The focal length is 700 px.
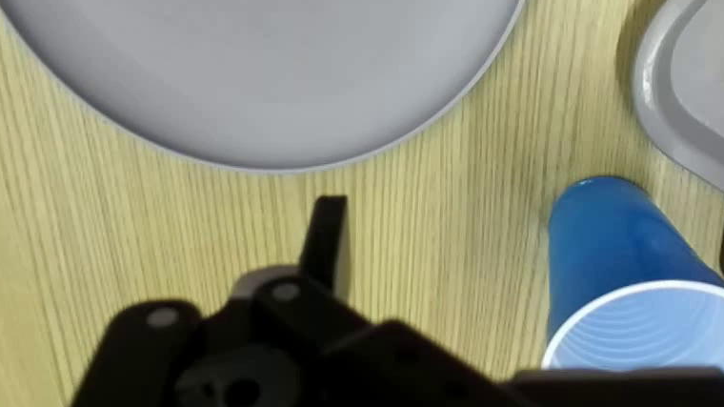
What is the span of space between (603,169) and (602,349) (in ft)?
0.30

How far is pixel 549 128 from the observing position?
13.86 inches

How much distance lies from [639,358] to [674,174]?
9.7 cm

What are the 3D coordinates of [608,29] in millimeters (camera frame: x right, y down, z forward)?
(118, -83, 323)

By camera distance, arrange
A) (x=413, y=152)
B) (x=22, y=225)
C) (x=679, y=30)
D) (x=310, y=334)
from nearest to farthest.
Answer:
(x=310, y=334) → (x=679, y=30) → (x=413, y=152) → (x=22, y=225)

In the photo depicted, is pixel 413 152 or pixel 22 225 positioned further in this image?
pixel 22 225

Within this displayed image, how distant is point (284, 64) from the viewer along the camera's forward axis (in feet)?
1.15

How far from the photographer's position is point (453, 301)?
41.4 centimetres

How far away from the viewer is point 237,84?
1.171ft

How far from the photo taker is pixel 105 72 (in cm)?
35.9

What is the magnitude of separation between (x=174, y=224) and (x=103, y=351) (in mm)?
316

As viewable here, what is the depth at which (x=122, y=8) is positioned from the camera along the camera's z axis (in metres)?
0.34

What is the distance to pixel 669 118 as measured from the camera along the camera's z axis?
0.33 metres

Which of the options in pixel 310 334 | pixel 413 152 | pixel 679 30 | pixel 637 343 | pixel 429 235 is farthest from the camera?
pixel 429 235

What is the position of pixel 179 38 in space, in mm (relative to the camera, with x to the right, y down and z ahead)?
(-91, -82, 349)

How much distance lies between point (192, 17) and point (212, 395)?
26.3 cm

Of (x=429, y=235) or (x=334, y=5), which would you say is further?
(x=429, y=235)

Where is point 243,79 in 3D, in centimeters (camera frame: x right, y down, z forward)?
(-6.0, -6.3, 35.5)

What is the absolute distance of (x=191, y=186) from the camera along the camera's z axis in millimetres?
398

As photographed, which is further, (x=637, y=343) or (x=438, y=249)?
(x=438, y=249)

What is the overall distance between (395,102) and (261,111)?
0.07m

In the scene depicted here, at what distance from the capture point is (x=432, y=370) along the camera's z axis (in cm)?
9.2

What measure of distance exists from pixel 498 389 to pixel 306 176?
0.30 m
